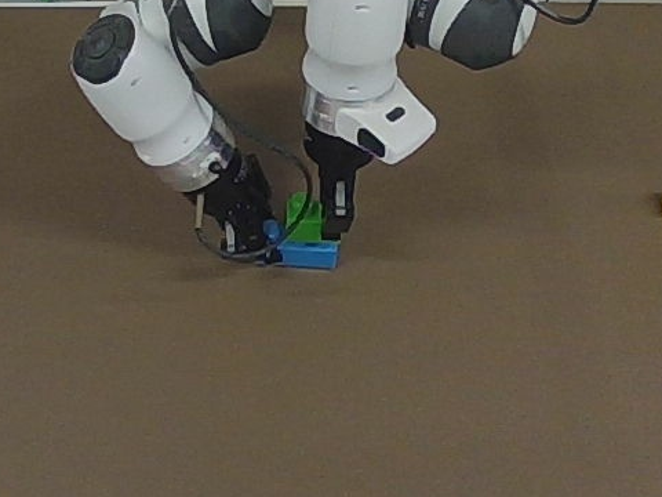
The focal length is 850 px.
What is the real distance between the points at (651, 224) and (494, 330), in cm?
25.4
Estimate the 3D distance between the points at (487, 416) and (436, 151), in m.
0.351
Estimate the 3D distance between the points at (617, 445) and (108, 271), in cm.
58.0
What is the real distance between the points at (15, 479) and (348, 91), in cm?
50.5
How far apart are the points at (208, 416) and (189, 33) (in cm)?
39.7
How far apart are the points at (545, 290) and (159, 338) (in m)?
0.446
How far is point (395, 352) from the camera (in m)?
0.932
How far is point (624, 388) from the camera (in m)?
0.907
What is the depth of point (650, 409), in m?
0.896
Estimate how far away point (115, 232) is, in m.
1.015
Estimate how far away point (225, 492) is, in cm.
84.3
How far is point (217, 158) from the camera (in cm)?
83.3
